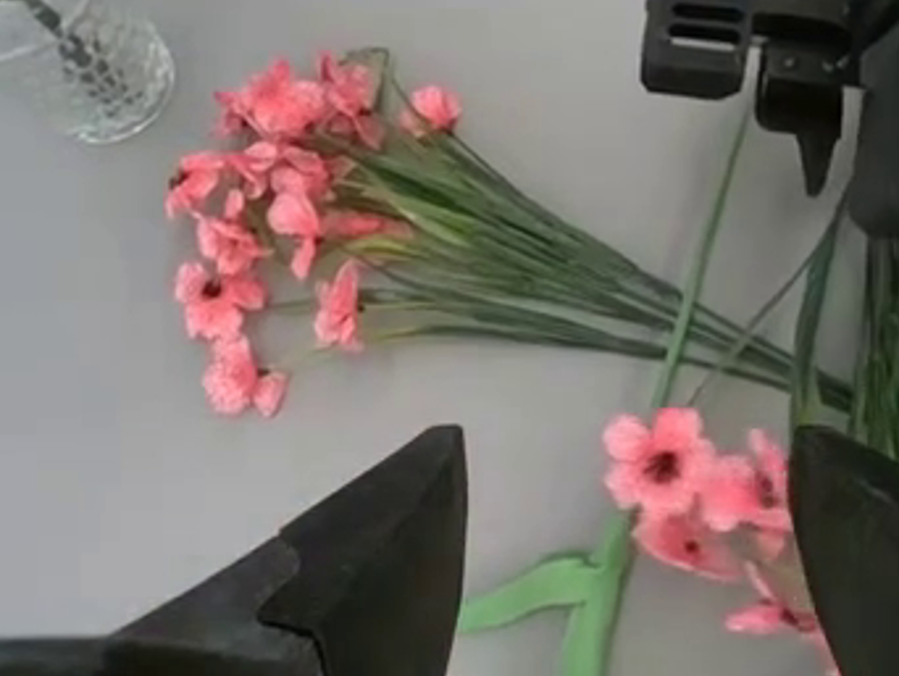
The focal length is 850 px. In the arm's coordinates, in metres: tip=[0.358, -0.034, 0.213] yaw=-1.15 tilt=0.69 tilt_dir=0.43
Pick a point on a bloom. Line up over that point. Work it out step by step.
Bloom: pixel (666, 456)
Going straight down, the gripper lands at: (588, 565)
Gap right in the picture ≈ 0.028 m
Gap up in the picture ≈ 0.037 m
Picture right, in the arm's axes = (cos(yaw), sin(yaw)) = (cos(-1.15), sin(-1.15)) = (0.408, -0.913)
Picture up, in the arm's axes = (-sin(yaw), cos(yaw)) = (0.913, 0.408)
Move = gap right × picture right + gap up × picture up = 0.028 × (0.408, -0.913) + 0.037 × (0.913, 0.408) = (0.045, -0.010) m
New position = tip + move = (0.358, -0.034) + (0.045, -0.010) = (0.403, -0.044) m
Distance to move = √(0.045² + (-0.010)²) = 0.046 m
Lined up to begin with (within 0.02 m)? 0.046 ≥ 0.02, so no
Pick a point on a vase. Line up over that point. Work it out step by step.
Vase: pixel (19, 6)
Going straight down, the gripper lands at: (588, 565)
Gap right in the picture ≈ -0.202 m
Gap up in the picture ≈ 0.189 m
Picture right, in the arm's axes = (cos(yaw), sin(yaw)) = (cos(-1.15), sin(-1.15)) = (0.408, -0.913)
Picture up, in the arm's axes = (-sin(yaw), cos(yaw)) = (0.913, 0.408)
Move = gap right × picture right + gap up × picture up = -0.202 × (0.408, -0.913) + 0.189 × (0.913, 0.408) = (0.090, 0.262) m
New position = tip + move = (0.358, -0.034) + (0.090, 0.262) = (0.448, 0.228) m
Distance to move = √(0.090² + 0.262²) = 0.277 m
Lined up to begin with (within 0.02 m)? 0.277 ≥ 0.02, so no
